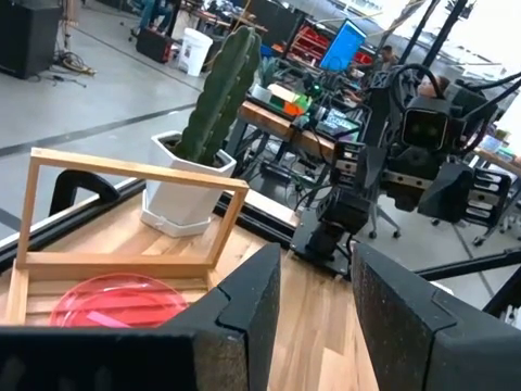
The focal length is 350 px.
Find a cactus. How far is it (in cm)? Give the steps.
Location: (237, 61)
Opposite edges: (203, 87), (240, 104)
Apparent size = √((240 − 203)² + (104 − 87)²) = 41 px
True size ≈ 6.2 cm
Distance from the camera = focal length × true size ÷ apparent size = 350 × 6.2 ÷ 41 = 52.9 cm
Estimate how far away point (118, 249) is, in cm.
52.7
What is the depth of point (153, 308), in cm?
45.9
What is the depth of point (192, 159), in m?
0.570
